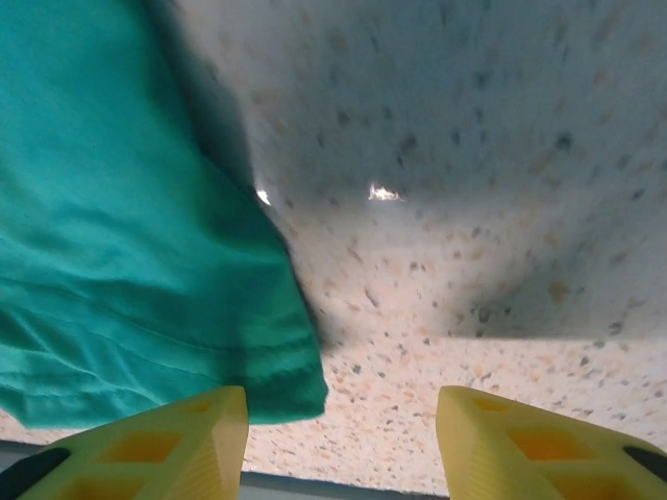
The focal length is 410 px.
the point at (196, 386) depth value: 11.4 cm
the point at (238, 310) depth value: 10.1 cm
nearer of the point at (393, 455) and the point at (431, 392): the point at (431, 392)
depth of the point at (100, 452): 6.3 cm
dist the point at (431, 392) to the point at (100, 452): 8.6 cm
the point at (468, 309) camera range: 9.6 cm
the point at (536, 273) distance from viewpoint: 8.6 cm
